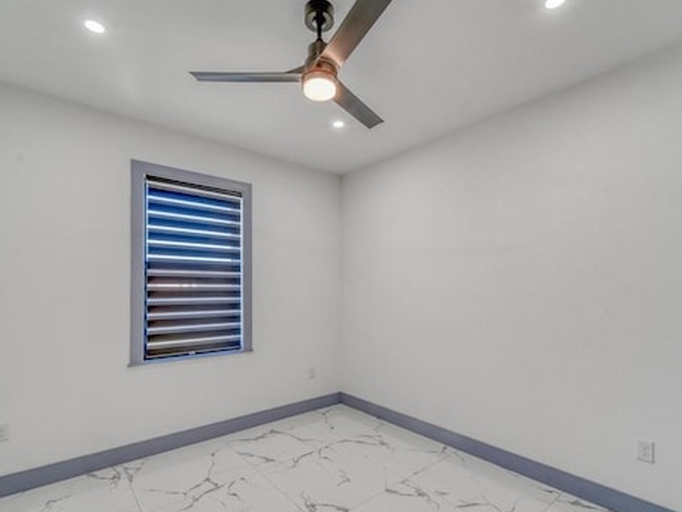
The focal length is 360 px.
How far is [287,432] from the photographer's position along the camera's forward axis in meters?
3.32

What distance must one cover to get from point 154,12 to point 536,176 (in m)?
2.58

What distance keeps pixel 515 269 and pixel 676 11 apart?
1623mm

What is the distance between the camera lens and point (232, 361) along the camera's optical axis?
335 cm

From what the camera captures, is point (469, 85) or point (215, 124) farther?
point (215, 124)

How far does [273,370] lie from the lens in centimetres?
363

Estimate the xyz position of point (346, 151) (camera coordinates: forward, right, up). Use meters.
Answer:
(3.64, 0.06, 1.03)

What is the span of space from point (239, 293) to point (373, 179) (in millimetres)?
1838

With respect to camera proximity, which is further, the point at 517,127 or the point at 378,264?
the point at 378,264

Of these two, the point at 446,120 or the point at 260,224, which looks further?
the point at 260,224

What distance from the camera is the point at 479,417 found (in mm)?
2870

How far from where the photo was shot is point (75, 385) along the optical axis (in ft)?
8.41

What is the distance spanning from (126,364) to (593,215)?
3.51 m

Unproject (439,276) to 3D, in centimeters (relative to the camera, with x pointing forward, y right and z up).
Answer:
(324, 88, -19)

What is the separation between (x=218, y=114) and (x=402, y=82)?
55.8 inches

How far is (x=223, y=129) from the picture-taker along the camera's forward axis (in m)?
3.12

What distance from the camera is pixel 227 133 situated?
10.5 feet

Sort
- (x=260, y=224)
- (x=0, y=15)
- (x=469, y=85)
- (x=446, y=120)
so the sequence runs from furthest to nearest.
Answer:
(x=260, y=224) > (x=446, y=120) > (x=469, y=85) > (x=0, y=15)

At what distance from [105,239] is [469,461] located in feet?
10.8

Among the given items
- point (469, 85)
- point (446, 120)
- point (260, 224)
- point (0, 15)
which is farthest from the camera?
point (260, 224)

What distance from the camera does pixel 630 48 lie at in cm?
215

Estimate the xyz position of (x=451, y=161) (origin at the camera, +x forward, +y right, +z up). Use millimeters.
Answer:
(3236, 969, 822)

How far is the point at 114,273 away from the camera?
9.08 ft
